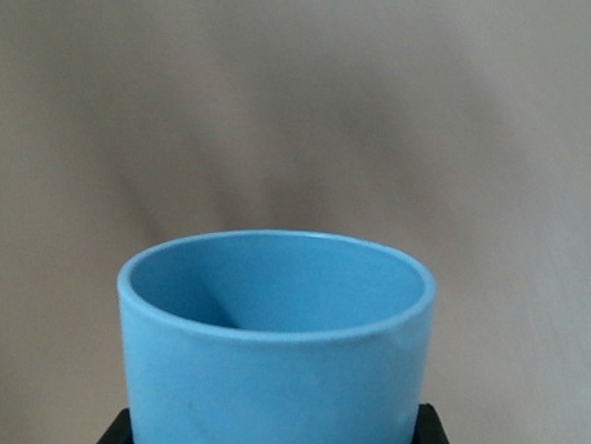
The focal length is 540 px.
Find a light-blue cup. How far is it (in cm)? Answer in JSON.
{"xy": [274, 344], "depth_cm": 9.9}
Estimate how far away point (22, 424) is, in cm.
38.4
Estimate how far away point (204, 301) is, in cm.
15.8
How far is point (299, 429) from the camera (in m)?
0.106
